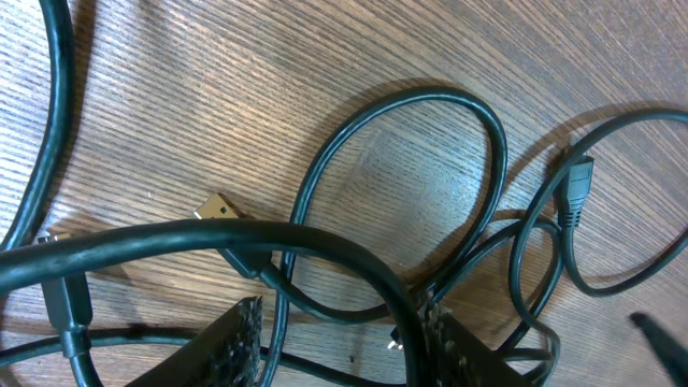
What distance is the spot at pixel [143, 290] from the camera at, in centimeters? Approximately 13.7 cm.
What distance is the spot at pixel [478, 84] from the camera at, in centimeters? Approximately 14.1 cm.
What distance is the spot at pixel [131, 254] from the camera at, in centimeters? Approximately 6.6 cm.
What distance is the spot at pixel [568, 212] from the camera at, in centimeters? Approximately 18.2 cm.
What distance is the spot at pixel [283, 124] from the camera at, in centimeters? Approximately 12.5 cm.
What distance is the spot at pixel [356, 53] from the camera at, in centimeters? Approximately 12.2 cm.
